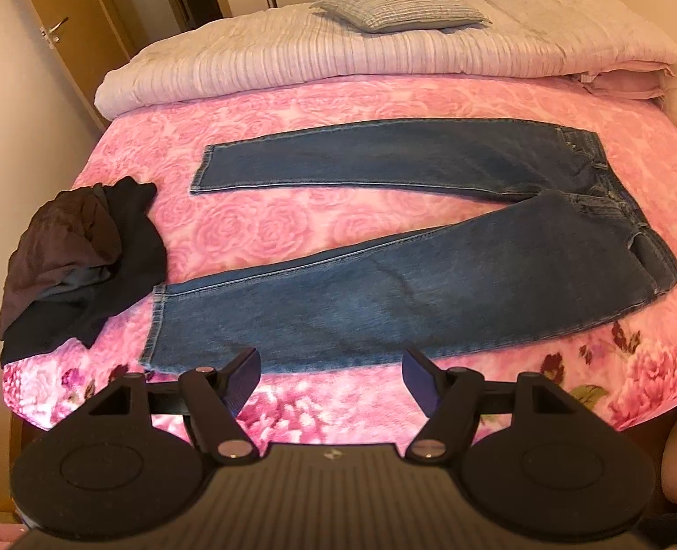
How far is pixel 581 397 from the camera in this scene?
1.057 feet

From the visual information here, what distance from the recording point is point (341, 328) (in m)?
0.41

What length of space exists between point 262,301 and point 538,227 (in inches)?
16.69

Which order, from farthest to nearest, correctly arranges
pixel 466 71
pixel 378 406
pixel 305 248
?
pixel 466 71
pixel 305 248
pixel 378 406

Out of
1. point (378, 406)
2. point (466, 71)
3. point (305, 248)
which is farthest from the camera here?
point (466, 71)

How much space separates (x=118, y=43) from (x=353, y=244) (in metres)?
1.99

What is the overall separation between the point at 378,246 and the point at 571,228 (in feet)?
1.04

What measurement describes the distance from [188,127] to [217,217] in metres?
0.37

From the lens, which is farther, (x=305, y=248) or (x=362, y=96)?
(x=362, y=96)

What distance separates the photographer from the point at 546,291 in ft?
1.28

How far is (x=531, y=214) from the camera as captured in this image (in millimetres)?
445

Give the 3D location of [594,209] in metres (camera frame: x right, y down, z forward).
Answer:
(0.448, -0.116, 0.441)

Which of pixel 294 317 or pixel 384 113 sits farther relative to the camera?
pixel 384 113

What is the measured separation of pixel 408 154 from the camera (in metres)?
0.56

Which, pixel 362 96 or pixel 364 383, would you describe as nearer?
pixel 364 383

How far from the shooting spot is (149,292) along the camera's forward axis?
0.47 metres

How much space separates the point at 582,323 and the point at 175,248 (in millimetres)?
648

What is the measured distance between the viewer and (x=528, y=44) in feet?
1.86

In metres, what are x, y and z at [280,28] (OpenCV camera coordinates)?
(-0.158, -0.690, 0.726)

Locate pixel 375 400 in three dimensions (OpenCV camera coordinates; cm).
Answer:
(4.3, 14.6, 36.7)

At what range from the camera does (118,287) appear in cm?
46.1

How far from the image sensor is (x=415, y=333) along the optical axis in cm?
39.4

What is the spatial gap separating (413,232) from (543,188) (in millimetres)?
260
